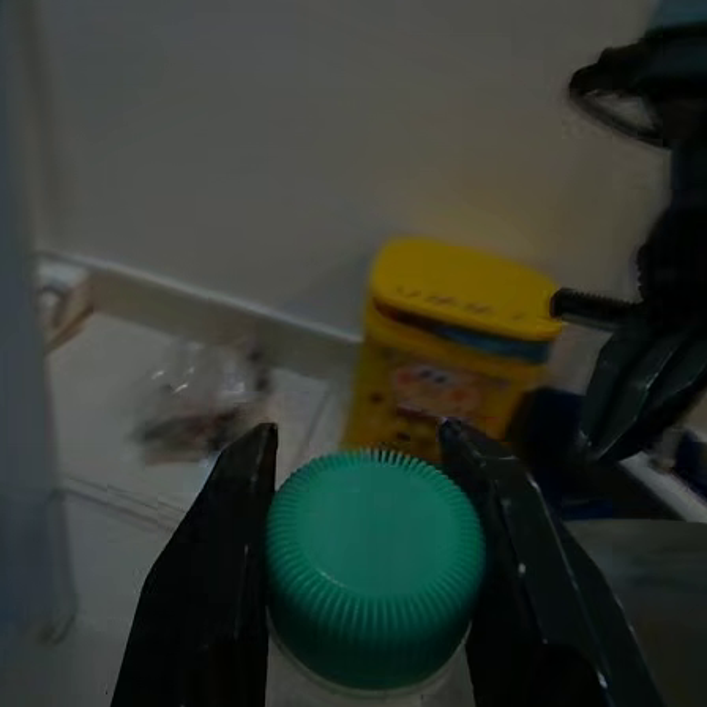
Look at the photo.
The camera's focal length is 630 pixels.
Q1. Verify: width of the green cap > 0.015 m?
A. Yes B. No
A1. A

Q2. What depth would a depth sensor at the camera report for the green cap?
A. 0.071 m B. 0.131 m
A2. A

